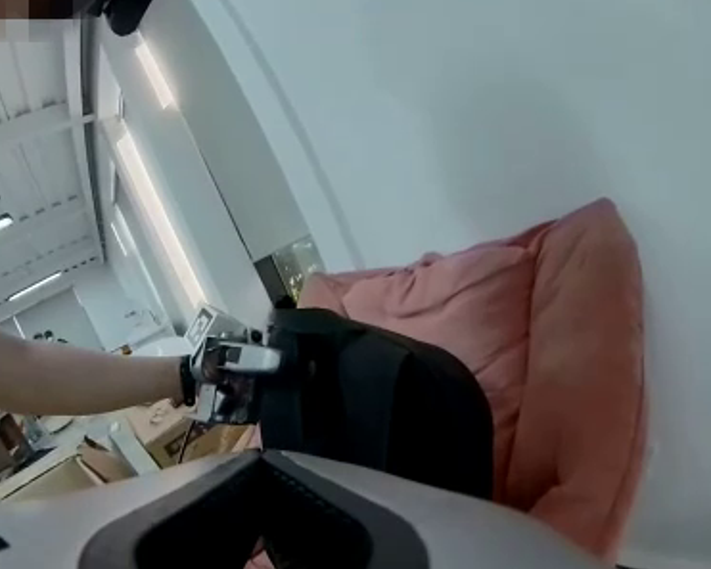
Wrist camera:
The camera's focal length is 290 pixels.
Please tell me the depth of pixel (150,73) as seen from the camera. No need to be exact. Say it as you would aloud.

One hundred seventeen centimetres

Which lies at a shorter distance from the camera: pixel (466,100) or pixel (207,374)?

Pixel (207,374)

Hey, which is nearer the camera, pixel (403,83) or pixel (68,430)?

Pixel (403,83)

